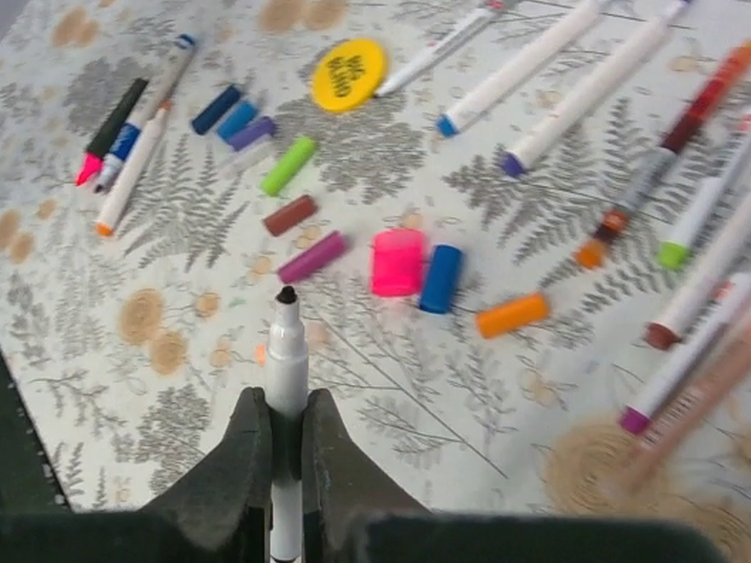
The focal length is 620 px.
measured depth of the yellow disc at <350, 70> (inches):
15
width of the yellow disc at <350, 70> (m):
0.05
